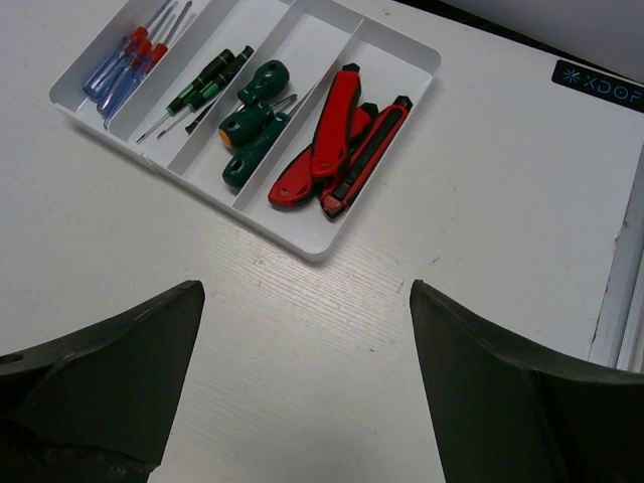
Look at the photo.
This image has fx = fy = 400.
- Estimate how far from the lens the point at <254, 421> is. Use a full sentence.
- The camera's distance to the point at <254, 421> comes out to 0.363 m.
- Estimate how far from the lens the point at <65, 323> is. Use a full sentence.
- The camera's distance to the point at <65, 323> comes out to 0.390 m.
- Estimate how far from the lens the point at <51, 176> is. Use a full sentence.
- The camera's distance to the point at <51, 176> comes out to 0.432 m.
- Estimate how far from the lens the point at <211, 443> is. Use a full sentence.
- The camera's distance to the point at <211, 443> comes out to 0.358 m.
- Estimate how far from the lens the point at <603, 175> is. Use a full sentence.
- The camera's distance to the point at <603, 175> comes out to 0.417 m.
- Estimate how far from the lens the point at <197, 210> is. Use a full sentence.
- The camera's distance to the point at <197, 210> comes out to 0.417 m.
- Need depth of the point at <567, 350> from the camera. Use a full sentence.
- The range from the camera to the point at <567, 350> is 0.371 m.
